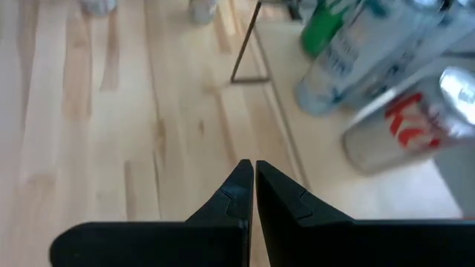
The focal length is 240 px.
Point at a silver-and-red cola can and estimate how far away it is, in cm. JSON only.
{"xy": [423, 123], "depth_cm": 19.9}
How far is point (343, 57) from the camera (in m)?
0.22
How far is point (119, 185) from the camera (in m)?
0.35
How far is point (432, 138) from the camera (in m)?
0.20
